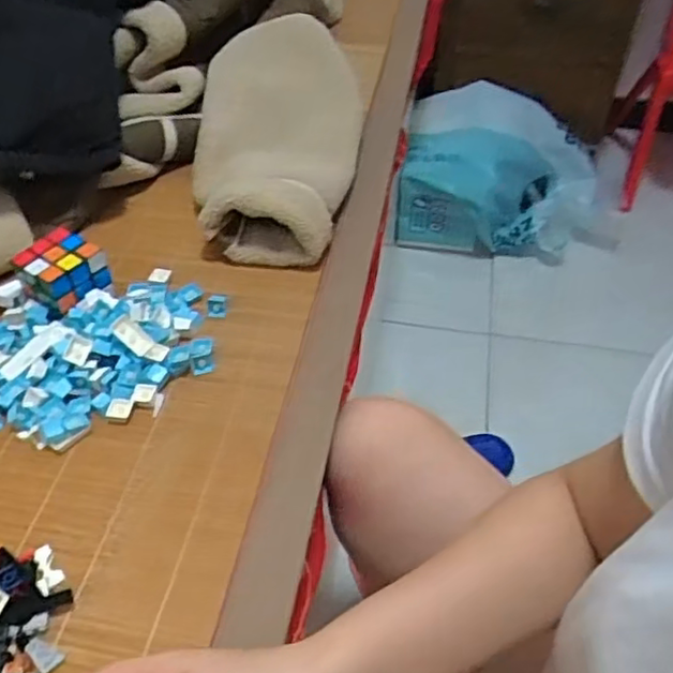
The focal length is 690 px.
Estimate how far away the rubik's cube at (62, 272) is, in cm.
63.8
